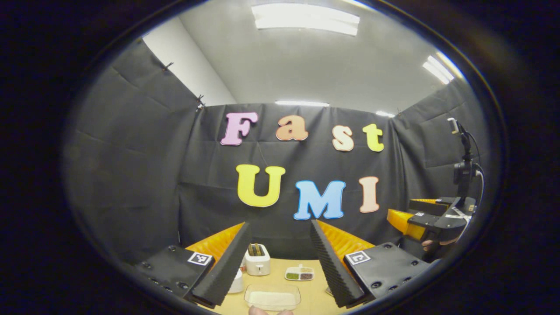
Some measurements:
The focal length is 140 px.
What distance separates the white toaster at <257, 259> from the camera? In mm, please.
Close to 575 mm.
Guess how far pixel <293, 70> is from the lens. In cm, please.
It's roughly 207.9 cm from the lens.
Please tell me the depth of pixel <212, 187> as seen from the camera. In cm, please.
The camera is 98.0 cm from pixel <212, 187>.
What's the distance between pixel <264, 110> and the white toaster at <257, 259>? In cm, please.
They're about 128.5 cm apart.
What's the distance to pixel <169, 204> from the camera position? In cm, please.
About 80.8 cm.
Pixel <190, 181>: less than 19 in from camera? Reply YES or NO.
NO
